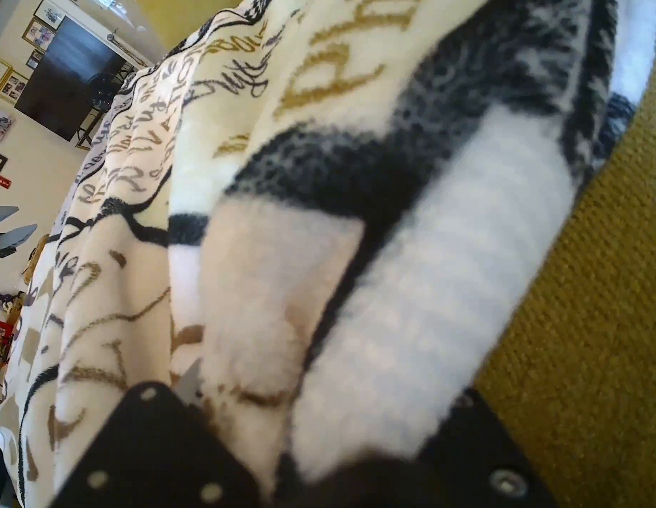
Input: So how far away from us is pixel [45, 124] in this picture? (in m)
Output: 3.67 m
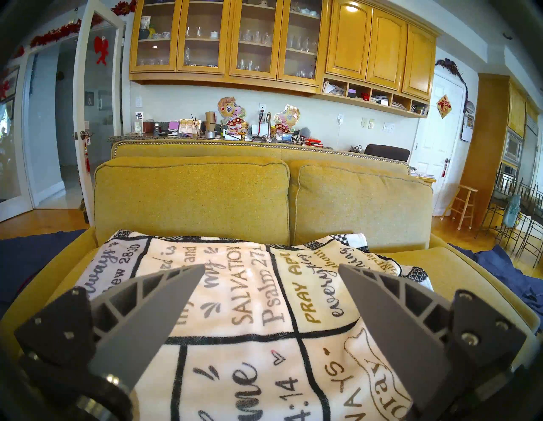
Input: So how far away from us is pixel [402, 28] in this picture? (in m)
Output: 1.64 m
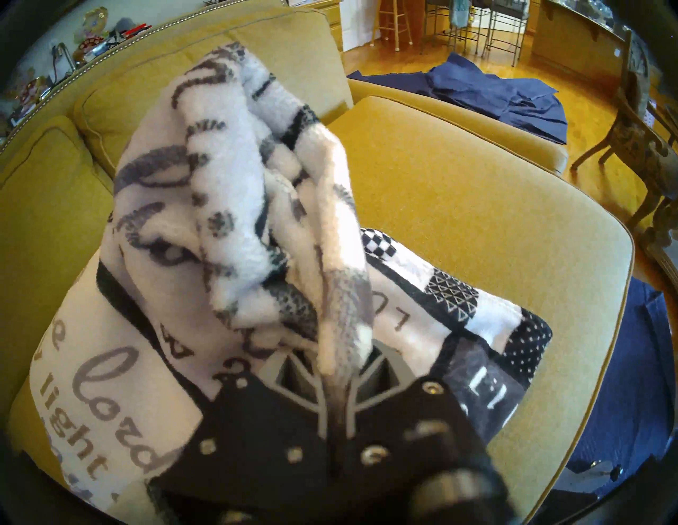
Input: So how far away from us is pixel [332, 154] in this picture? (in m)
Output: 0.11 m
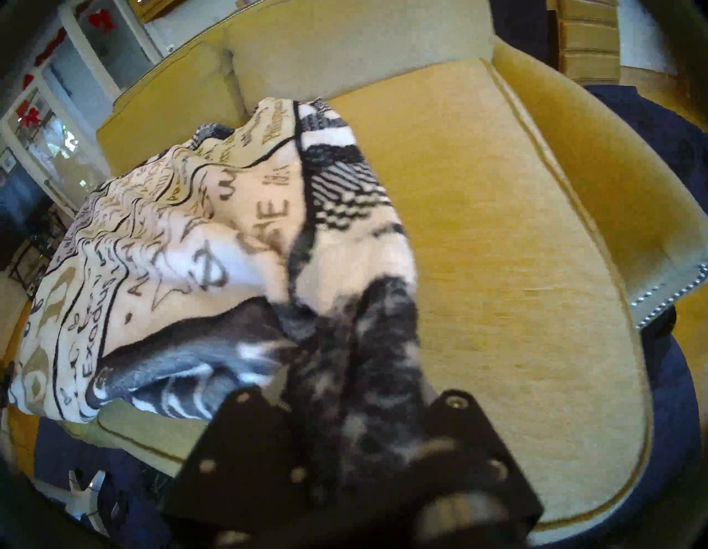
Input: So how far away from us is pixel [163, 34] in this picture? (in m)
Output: 1.68 m
